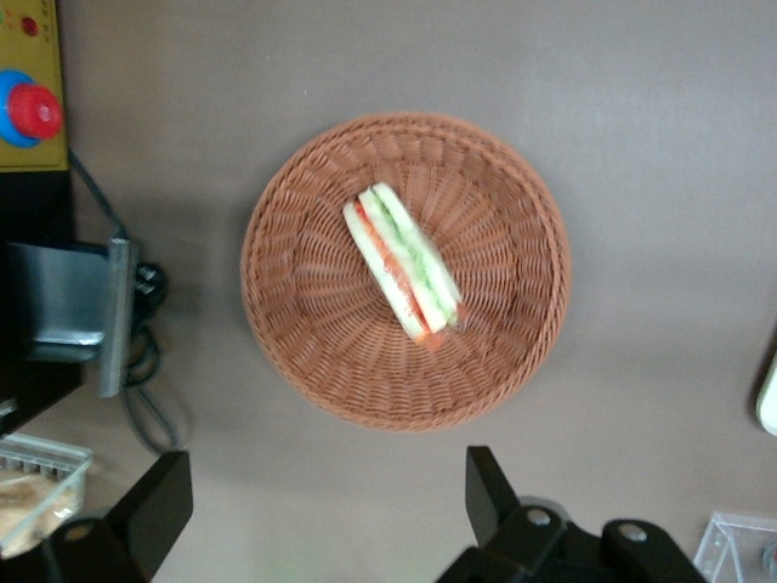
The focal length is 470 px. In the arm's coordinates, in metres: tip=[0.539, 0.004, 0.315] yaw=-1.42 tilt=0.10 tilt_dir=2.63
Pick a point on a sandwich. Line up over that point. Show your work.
Sandwich: pixel (403, 258)
Spot straight below the gripper: (390, 300)
Error right in the picture ≈ 0.010 m
Error up in the picture ≈ 0.031 m
Picture right, in the arm's axes = (cos(yaw), sin(yaw)) = (cos(-1.42), sin(-1.42)) = (0.150, -0.989)
Picture up, in the arm's axes = (-sin(yaw), cos(yaw)) = (0.989, 0.150)
Move = error right * picture right + error up * picture up = 0.010 * (0.150, -0.989) + 0.031 * (0.989, 0.150) = (0.032, -0.005) m
New position = tip + move = (0.539, 0.004) + (0.032, -0.005) = (0.571, -0.001) m
Distance to move = sqrt(0.032^2 + (-0.005)^2) = 0.032 m
Lined up before moving (within 0.02 m)? 0.032 >= 0.02, so no
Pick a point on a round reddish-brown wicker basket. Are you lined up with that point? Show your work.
Round reddish-brown wicker basket: pixel (293, 305)
Spot straight below the gripper: (390, 300)
Error right in the picture ≈ -0.103 m
Error up in the picture ≈ -0.029 m
Picture right, in the arm's axes = (cos(yaw), sin(yaw)) = (cos(-1.42), sin(-1.42)) = (0.150, -0.989)
Picture up, in the arm's axes = (-sin(yaw), cos(yaw)) = (0.989, 0.150)
Move = error right * picture right + error up * picture up = -0.103 * (0.150, -0.989) + (-0.029) * (0.989, 0.150) = (-0.044, 0.098) m
New position = tip + move = (0.539, 0.004) + (-0.044, 0.098) = (0.495, 0.102) m
Distance to move = sqrt((-0.044)^2 + 0.098^2) = 0.107 m
Lined up (within 0.02 m)? 0.107 >= 0.02, so no
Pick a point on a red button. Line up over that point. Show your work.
Red button: pixel (30, 109)
Spot straight below the gripper: (390, 300)
Error right in the picture ≈ -0.289 m
Error up in the picture ≈ 0.149 m
Picture right, in the arm's axes = (cos(yaw), sin(yaw)) = (cos(-1.42), sin(-1.42)) = (0.150, -0.989)
Picture up, in the arm's axes = (-sin(yaw), cos(yaw)) = (0.989, 0.150)
Move = error right * picture right + error up * picture up = -0.289 * (0.150, -0.989) + 0.149 * (0.989, 0.150) = (0.104, 0.308) m
New position = tip + move = (0.539, 0.004) + (0.104, 0.308) = (0.643, 0.312) m
Distance to move = sqrt(0.104^2 + 0.308^2) = 0.325 m
Lined up before moving (within 0.02 m)? 0.325 >= 0.02, so no
